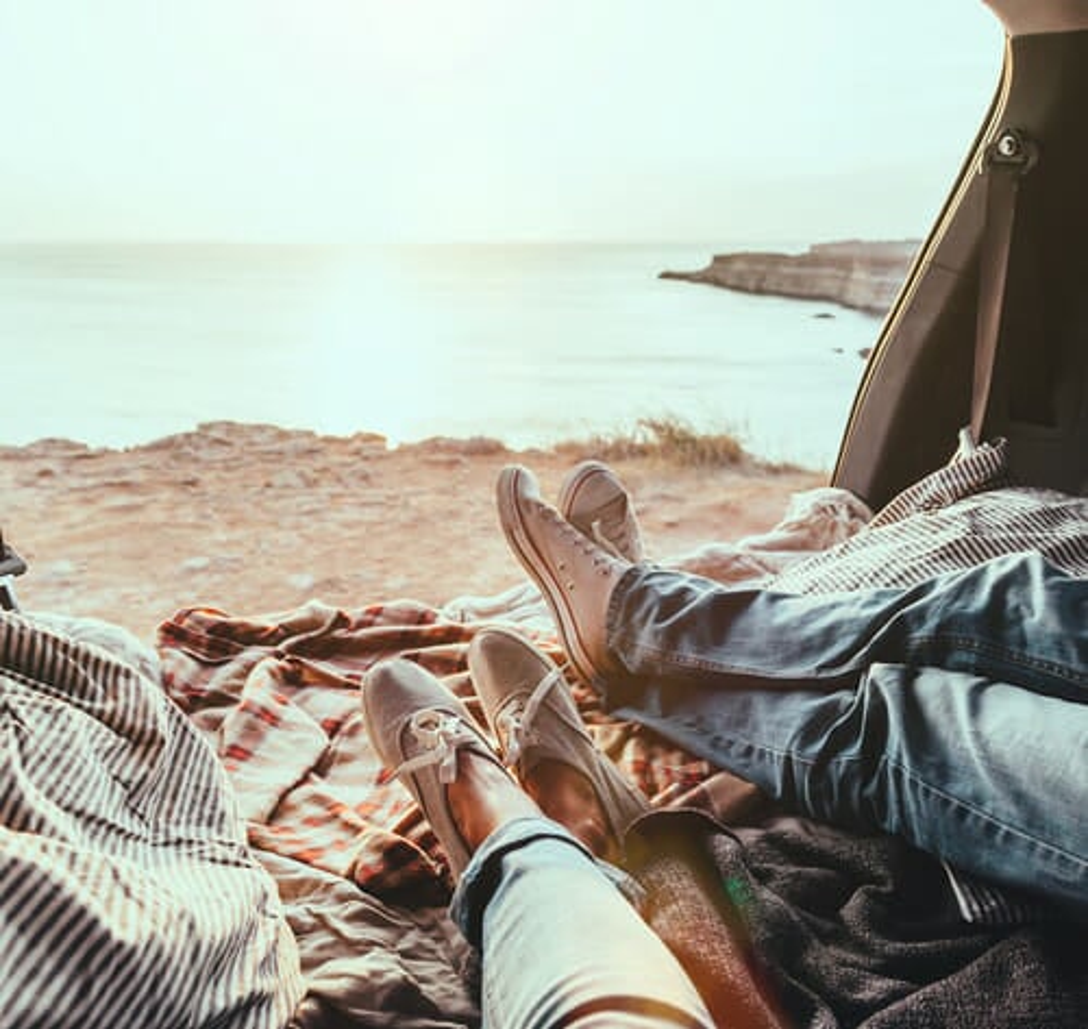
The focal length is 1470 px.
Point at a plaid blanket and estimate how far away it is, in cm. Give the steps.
Location: (325, 740)
Opposite edges: (164, 684), (686, 788)
Span in pixels = √((686 − 164)² + (788 − 684)²) = 532 px
Actual span ≈ 73.6 cm
Depth = focal length × actual span / span in pixels = 1470 × 73.6 / 532 = 203.4 cm
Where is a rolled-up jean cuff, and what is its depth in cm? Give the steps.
Location: (492, 871)
Opposite edges: (451, 916), (549, 819)
Span in pixels = √((549 − 451)² + (916 − 819)²) = 138 px
Actual span ≈ 14.1 cm
Depth = focal length × actual span / span in pixels = 1470 × 14.1 / 138 = 150.2 cm
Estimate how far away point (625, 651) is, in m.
2.000
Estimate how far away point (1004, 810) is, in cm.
152.5
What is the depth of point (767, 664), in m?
1.843
